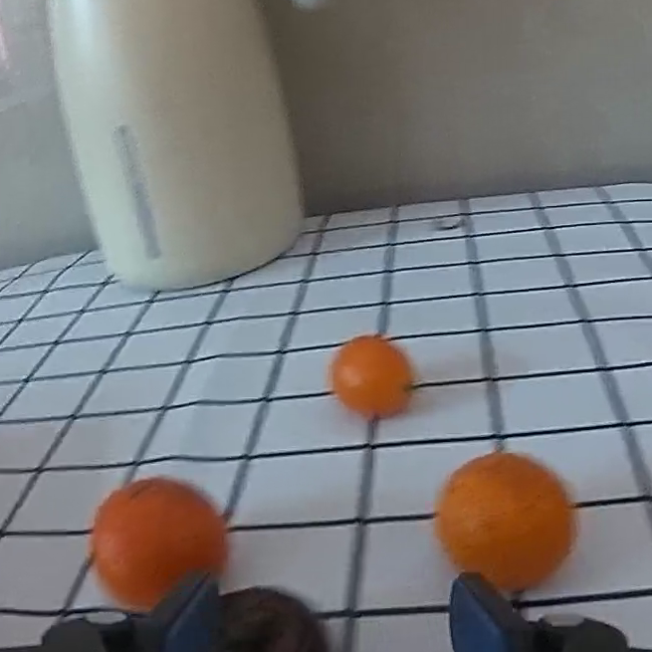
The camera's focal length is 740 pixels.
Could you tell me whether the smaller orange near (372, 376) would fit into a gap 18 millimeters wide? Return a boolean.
False
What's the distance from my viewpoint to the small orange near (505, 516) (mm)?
189 millimeters
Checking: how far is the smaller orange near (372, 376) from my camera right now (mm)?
275 millimeters
